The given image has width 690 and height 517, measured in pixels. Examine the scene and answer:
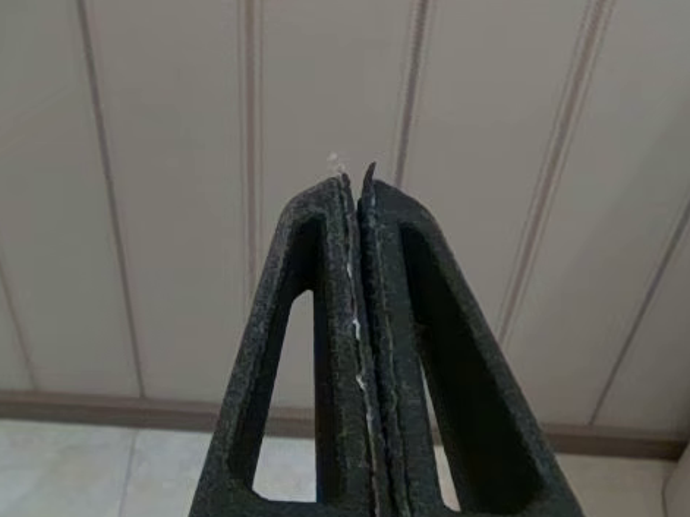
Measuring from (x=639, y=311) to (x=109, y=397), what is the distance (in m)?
0.582

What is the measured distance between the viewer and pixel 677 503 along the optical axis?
1.054 m

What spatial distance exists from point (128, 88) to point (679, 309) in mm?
568

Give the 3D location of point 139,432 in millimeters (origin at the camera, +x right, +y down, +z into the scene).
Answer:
(-240, 203, 1092)

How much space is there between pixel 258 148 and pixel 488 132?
0.192 metres

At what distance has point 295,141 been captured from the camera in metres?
0.803

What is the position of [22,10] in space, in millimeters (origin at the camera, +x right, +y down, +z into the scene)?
(-247, -189, 708)

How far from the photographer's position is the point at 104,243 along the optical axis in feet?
2.943

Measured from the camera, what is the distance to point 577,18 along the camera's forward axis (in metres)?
0.719

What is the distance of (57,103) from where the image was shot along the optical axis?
0.773m

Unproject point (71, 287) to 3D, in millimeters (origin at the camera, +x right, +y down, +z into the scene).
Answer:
(-277, 30, 940)

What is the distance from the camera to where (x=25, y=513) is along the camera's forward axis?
3.318ft

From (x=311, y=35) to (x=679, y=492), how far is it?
0.659 meters

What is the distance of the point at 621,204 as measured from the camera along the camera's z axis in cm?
85.6

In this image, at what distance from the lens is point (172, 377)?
1.051 metres

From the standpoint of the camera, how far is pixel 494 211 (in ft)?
2.829
